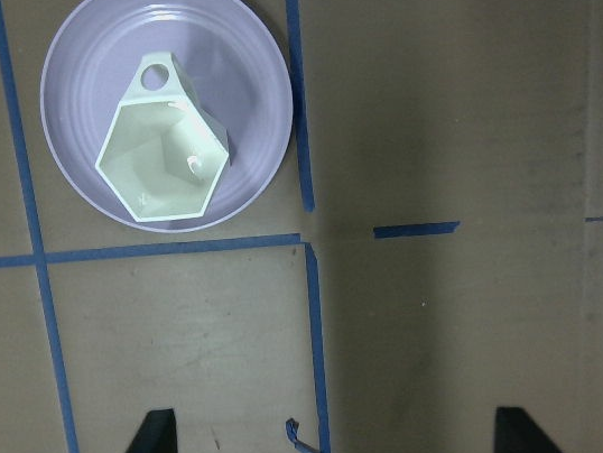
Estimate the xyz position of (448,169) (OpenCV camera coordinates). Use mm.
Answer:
(125, -48, 442)

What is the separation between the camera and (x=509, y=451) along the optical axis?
0.136 metres

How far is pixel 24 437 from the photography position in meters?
0.494

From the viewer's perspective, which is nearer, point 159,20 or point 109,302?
point 159,20

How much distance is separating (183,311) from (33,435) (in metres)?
0.196

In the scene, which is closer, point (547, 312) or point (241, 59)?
point (241, 59)

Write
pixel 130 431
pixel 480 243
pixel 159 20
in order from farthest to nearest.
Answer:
pixel 130 431, pixel 480 243, pixel 159 20

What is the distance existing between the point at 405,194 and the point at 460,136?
0.066m

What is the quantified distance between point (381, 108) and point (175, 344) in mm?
279

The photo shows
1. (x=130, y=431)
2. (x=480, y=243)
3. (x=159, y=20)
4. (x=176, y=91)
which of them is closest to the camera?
(x=176, y=91)

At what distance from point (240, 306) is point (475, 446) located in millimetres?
261

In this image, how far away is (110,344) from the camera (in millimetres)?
475

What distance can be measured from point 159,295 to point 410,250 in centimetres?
22.7

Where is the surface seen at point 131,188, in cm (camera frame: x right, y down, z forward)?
(-12.0, -2.7, 36.6)

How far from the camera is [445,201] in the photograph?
44.7 centimetres

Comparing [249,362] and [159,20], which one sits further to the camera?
[249,362]

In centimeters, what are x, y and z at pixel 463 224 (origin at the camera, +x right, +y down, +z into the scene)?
(14.1, -0.1, 45.1)

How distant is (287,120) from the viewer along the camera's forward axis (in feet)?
1.387

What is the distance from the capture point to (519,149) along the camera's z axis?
0.438 metres

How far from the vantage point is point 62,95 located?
0.421 meters

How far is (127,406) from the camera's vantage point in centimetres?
48.7

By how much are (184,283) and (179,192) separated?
95mm

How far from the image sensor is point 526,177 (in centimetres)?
44.2
